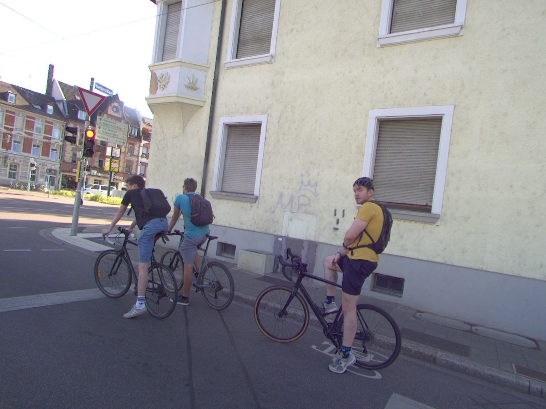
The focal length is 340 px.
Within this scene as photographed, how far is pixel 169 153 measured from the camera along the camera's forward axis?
32.7ft

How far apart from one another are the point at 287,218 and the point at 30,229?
8537mm

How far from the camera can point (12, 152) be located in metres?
49.9

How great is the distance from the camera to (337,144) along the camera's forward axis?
23.5 feet

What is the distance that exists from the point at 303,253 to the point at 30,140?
58.5m

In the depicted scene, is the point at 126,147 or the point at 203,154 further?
the point at 126,147

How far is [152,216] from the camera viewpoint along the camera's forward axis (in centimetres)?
433

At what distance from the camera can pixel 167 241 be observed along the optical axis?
4372mm

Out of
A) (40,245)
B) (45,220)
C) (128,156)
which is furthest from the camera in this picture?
(128,156)

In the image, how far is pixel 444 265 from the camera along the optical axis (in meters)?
5.86

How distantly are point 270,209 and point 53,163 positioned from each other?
5805 cm

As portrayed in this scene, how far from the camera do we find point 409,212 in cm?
618

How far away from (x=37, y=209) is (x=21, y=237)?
9962mm

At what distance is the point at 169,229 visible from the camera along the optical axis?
4.50 m

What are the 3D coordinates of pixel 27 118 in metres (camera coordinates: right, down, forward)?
(-36.40, -12.28, 50.86)

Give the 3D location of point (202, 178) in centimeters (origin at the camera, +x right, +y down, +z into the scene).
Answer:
(-191, -69, 921)

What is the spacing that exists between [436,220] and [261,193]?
387 cm

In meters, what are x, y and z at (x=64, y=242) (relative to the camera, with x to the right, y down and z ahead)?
(-5.57, 1.00, 9.08)

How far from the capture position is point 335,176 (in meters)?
7.14

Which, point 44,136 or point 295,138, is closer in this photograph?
point 295,138

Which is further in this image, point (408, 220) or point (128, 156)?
point (128, 156)

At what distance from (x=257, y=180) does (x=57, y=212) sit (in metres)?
14.1

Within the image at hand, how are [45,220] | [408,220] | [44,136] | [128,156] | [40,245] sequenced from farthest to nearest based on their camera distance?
[128,156] → [44,136] → [45,220] → [40,245] → [408,220]
